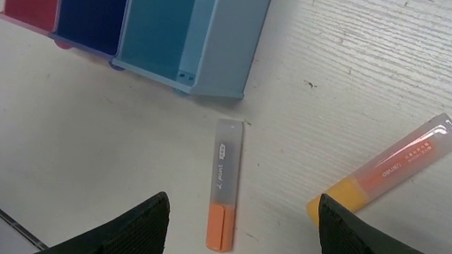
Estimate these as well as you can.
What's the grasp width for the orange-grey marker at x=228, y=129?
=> About 0.023 m
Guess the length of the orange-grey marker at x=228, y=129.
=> About 0.114 m
